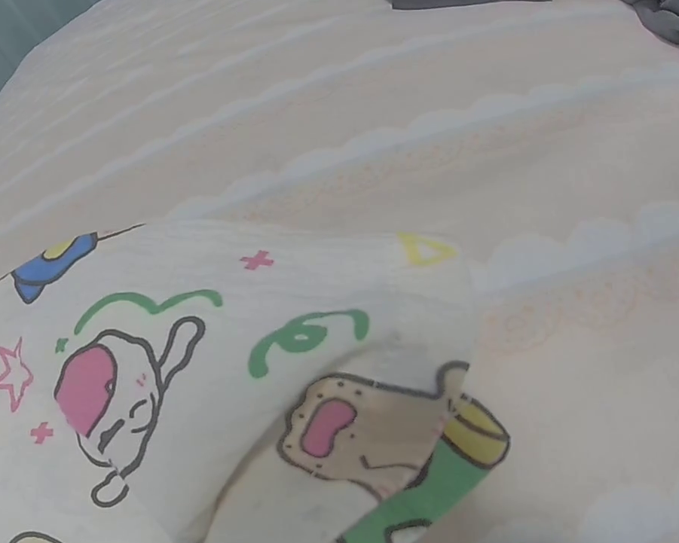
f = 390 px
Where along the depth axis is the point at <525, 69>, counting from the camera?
18.8 centimetres
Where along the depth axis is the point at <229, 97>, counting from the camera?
22.9 centimetres
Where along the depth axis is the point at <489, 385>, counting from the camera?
10.3 centimetres
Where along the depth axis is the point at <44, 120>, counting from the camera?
33.4 centimetres
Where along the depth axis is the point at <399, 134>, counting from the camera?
17.2 centimetres
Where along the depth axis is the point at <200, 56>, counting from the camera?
29.0 centimetres
